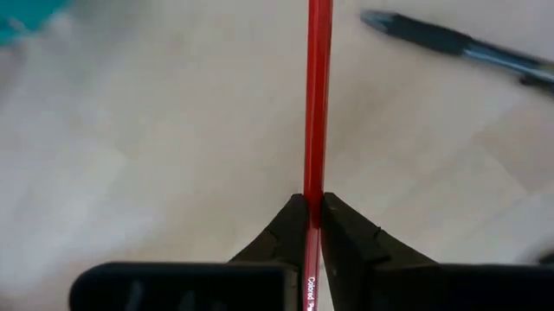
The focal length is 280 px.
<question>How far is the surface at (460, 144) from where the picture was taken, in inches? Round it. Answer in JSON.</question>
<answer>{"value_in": 6}</answer>
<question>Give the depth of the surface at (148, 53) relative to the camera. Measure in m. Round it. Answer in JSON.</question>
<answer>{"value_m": 0.17}</answer>
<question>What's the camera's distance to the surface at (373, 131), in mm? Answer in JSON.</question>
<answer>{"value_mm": 162}</answer>
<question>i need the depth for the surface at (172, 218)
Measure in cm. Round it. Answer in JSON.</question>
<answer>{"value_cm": 20}</answer>
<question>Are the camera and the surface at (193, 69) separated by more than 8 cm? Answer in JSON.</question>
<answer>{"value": true}</answer>
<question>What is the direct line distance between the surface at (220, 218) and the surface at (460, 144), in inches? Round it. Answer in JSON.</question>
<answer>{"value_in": 6}</answer>
